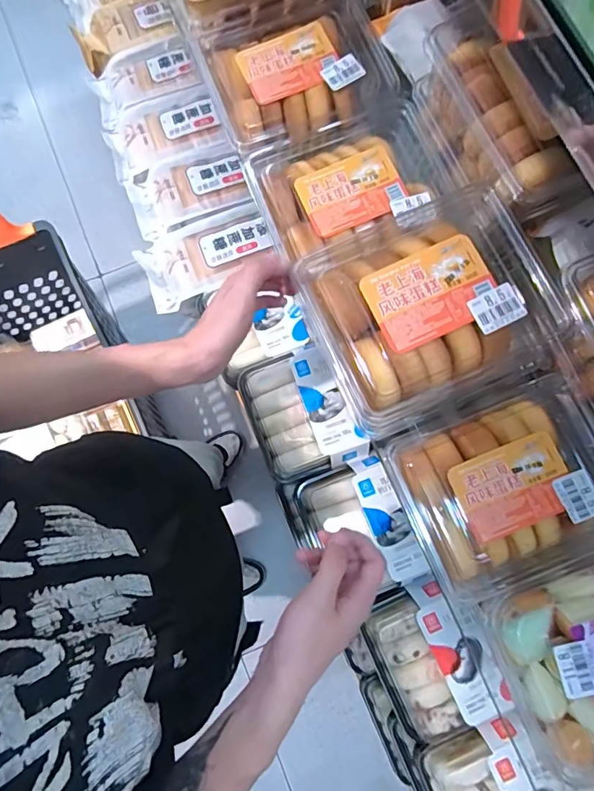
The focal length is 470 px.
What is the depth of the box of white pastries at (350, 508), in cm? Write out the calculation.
Opposite edges: (331, 470), (385, 591)
True size: about 16.1 cm
Apparent size = sqrt((385 - 331)^2 + (591 - 470)^2) = 133 px
Distance = focal length * true size / apparent size = 470 * 16.1 / 133 = 56.9 cm
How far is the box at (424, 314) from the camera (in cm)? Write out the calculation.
Opposite edges: (326, 353), (527, 272)
True size: about 18.6 cm
Apparent size = sqrt((527 - 326)^2 + (353 - 272)^2) = 217 px
Distance = focal length * true size / apparent size = 470 * 18.6 / 217 = 40.3 cm
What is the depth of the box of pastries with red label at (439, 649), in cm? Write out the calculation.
Opposite edges: (399, 591), (474, 727)
True size: about 17.8 cm
Apparent size = sqrt((474 - 399)^2 + (727 - 591)^2) = 155 px
Distance = focal length * true size / apparent size = 470 * 17.8 / 155 = 54.0 cm
